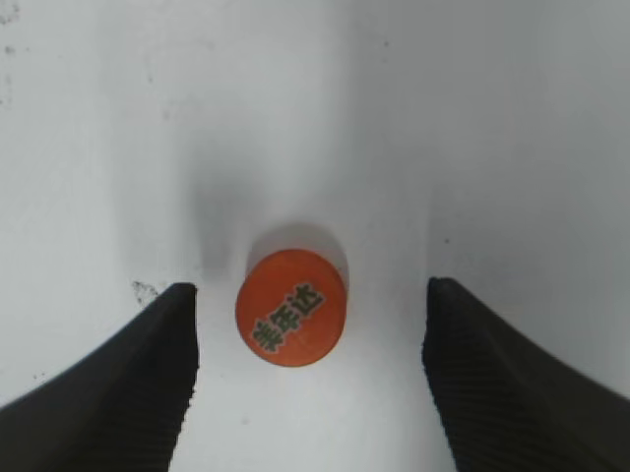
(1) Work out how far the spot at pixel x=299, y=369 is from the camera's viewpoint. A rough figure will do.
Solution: Roughly 0.14 m from the viewpoint.
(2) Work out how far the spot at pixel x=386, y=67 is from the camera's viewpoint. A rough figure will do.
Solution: Roughly 0.12 m from the viewpoint.
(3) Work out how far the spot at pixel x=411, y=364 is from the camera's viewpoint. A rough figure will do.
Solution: Roughly 0.13 m from the viewpoint.
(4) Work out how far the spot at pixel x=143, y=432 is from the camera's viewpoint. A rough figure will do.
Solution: Roughly 0.09 m from the viewpoint.
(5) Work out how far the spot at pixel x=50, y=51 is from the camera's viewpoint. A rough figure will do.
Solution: Roughly 0.13 m from the viewpoint.
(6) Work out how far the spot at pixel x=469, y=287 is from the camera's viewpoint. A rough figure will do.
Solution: Roughly 0.13 m from the viewpoint.
